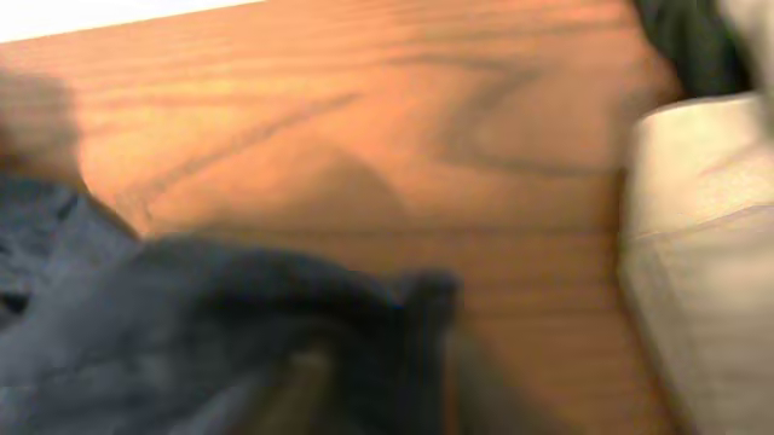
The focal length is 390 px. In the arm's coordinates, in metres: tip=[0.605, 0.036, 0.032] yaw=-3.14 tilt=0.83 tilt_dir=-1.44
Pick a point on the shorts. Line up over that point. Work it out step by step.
Shorts: pixel (207, 326)
Where the gripper would land: (395, 364)
Offset right in the image ≈ -0.065 m
Offset up in the image ≈ 0.011 m
Image right, in the arm's axes = (cos(yaw), sin(yaw)) = (cos(-3.14), sin(-3.14)) = (-1.000, -0.002)
Image up, in the arm's axes = (-sin(yaw), cos(yaw)) = (0.002, -1.000)
Move = offset right × image right + offset up × image up = -0.065 × (-1.000, -0.002) + 0.011 × (0.002, -1.000) = (0.065, -0.011) m
New position = tip + move = (0.605, 0.036) + (0.065, -0.011) = (0.670, 0.025) m
Length of the move = √(0.065² + (-0.011)²) = 0.066 m
Lined up to begin with (within 0.02 m)? 0.066 ≥ 0.02, so no
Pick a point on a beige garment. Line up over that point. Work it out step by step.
Beige garment: pixel (702, 243)
Where the gripper would land: (395, 364)
Offset right in the image ≈ 0.088 m
Offset up in the image ≈ 0.031 m
Image right, in the arm's axes = (cos(yaw), sin(yaw)) = (cos(-3.14), sin(-3.14)) = (-1.000, -0.002)
Image up, in the arm's axes = (-sin(yaw), cos(yaw)) = (0.002, -1.000)
Move = offset right × image right + offset up × image up = 0.088 × (-1.000, -0.002) + 0.031 × (0.002, -1.000) = (-0.088, -0.031) m
New position = tip + move = (0.605, 0.036) + (-0.088, -0.031) = (0.517, 0.005) m
Length of the move = √((-0.088)² + (-0.031)²) = 0.093 m
Lined up to begin with (within 0.02 m)? 0.093 ≥ 0.02, so no
